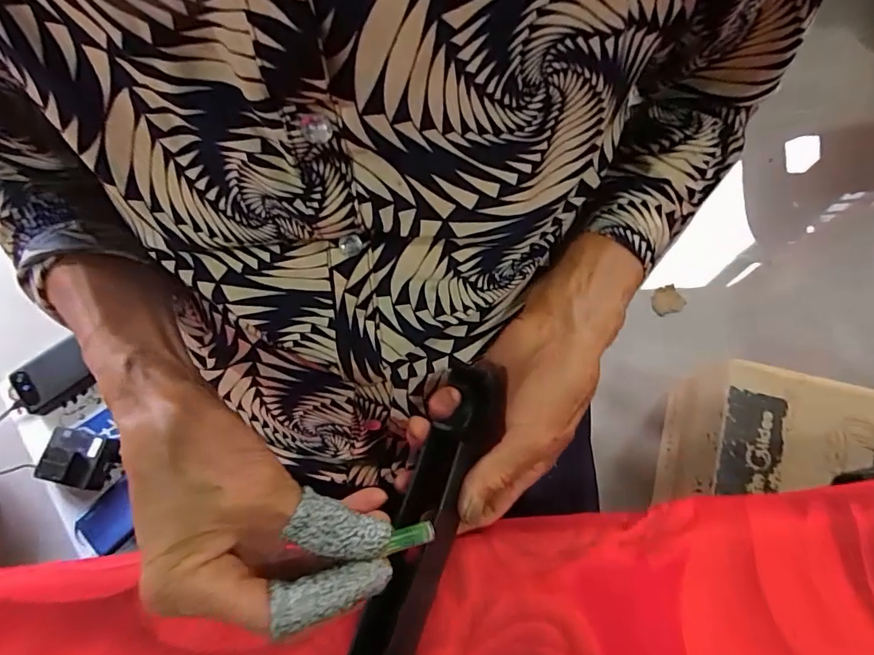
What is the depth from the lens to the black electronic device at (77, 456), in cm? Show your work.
Opposite edges: (36, 465), (121, 465)
True size across the view ≈ 11.5 cm
Size in pixels = 121 − 36 = 85 px
Focal length ≈ 480 px
Depth = focal length × true size ÷ size in pixels = 480 × 11.5 ÷ 85 = 64.9 cm
